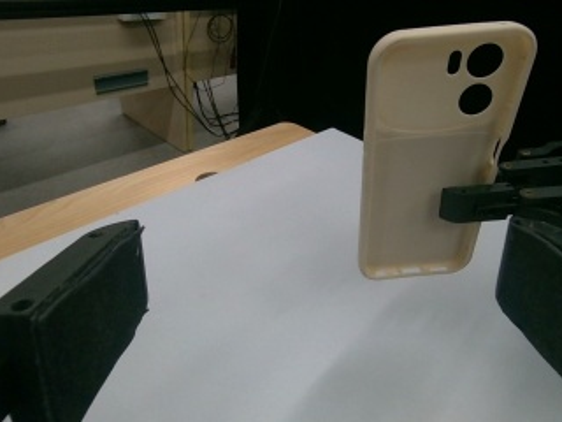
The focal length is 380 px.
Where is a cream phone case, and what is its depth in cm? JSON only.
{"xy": [446, 74], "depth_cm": 20.0}
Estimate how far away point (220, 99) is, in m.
1.894
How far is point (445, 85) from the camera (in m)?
0.204
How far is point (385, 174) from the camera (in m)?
0.234
